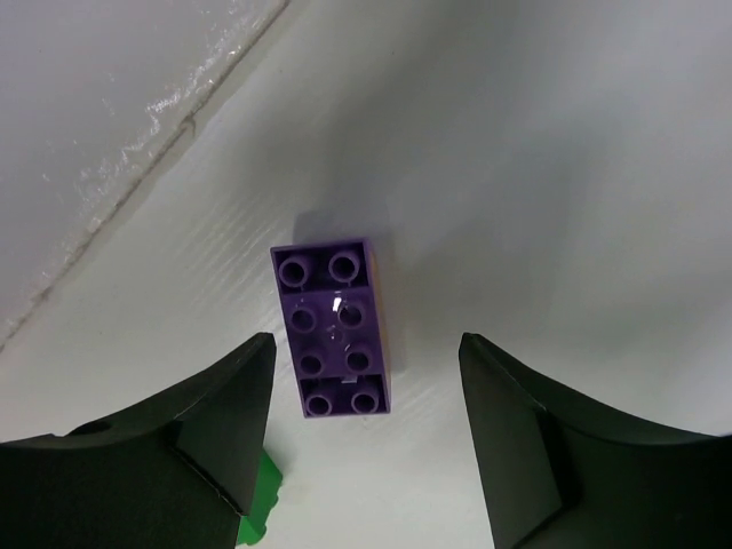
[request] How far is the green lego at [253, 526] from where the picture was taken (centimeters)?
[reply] Relative to the camera, the green lego at [253, 526] sits at a depth of 16.4 centimeters.
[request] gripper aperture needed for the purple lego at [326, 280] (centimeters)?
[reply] The purple lego at [326, 280] has a width of 3.1 centimeters.
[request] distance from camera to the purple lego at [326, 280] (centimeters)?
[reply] Along the camera's viewing axis, the purple lego at [326, 280] is 14.5 centimeters out.
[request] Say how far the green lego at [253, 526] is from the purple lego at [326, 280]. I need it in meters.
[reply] The segment joining the green lego at [253, 526] and the purple lego at [326, 280] has a length of 0.097 meters.
